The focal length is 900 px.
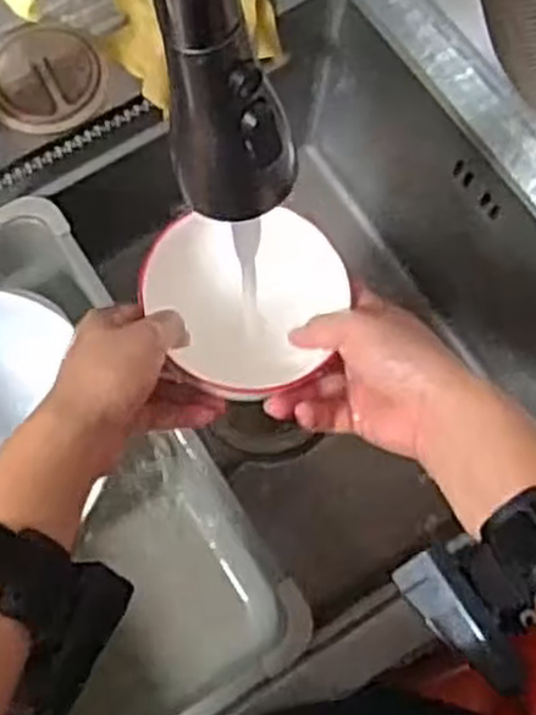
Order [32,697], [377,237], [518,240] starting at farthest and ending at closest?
[377,237] > [518,240] > [32,697]

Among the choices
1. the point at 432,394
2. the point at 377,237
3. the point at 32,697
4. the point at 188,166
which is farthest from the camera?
the point at 377,237

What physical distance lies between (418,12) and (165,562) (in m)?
0.406

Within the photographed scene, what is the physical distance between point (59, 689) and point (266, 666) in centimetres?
16.5

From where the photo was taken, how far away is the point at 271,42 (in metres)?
0.596

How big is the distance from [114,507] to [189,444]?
87mm

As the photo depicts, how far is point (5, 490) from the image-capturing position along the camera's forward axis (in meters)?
0.382

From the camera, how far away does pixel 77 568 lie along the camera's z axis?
0.411 metres

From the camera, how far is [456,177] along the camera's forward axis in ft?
2.050

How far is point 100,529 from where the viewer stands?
0.616m

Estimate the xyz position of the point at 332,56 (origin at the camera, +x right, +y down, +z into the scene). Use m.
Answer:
(0.050, -0.229, 0.675)

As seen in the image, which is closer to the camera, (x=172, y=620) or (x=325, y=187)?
(x=172, y=620)

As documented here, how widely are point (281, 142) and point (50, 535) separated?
0.193 meters

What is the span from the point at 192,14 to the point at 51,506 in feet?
0.722

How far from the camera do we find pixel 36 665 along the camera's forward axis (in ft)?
1.292

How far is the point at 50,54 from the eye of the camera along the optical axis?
56.4 cm

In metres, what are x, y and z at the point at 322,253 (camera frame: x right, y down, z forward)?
(0.031, -0.060, 0.513)

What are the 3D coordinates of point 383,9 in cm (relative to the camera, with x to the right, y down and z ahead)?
(8.0, -24.1, 61.1)

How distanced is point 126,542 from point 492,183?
341 millimetres

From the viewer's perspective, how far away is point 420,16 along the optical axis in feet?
1.947

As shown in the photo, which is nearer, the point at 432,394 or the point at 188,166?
the point at 188,166

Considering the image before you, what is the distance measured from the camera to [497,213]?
0.604 m
